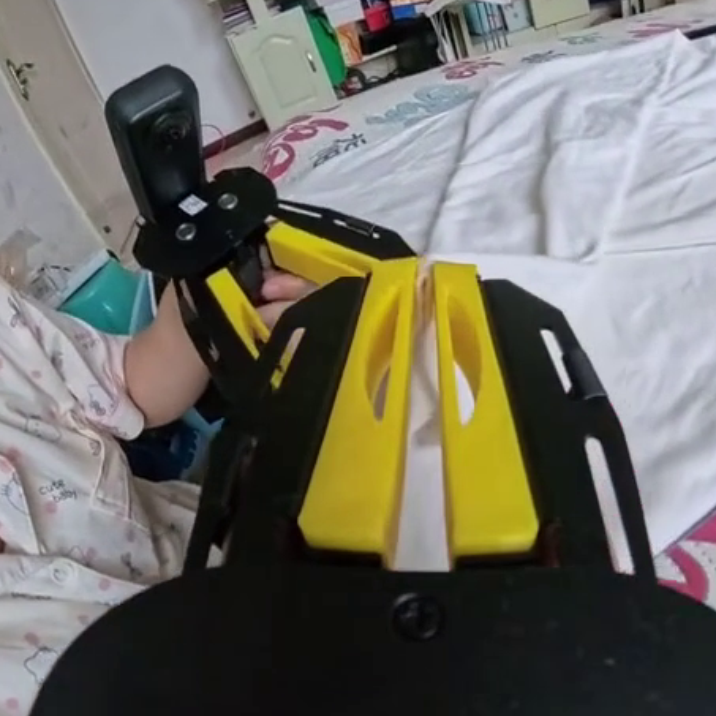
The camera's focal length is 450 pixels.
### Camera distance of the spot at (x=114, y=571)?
48.6cm

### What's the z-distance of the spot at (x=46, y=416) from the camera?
49.7cm

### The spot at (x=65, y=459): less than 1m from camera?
yep

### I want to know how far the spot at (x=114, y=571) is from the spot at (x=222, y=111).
390.1cm

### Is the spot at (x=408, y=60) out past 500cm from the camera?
nope

